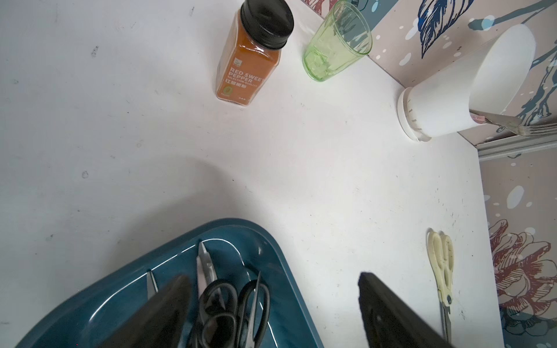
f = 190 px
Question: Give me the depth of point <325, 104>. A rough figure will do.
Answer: 32 cm

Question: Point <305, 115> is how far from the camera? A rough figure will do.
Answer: 30 cm

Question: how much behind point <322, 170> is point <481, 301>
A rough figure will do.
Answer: 15 cm

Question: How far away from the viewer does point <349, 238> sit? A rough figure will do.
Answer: 29 cm

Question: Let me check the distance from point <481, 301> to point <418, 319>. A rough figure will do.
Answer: 61 cm

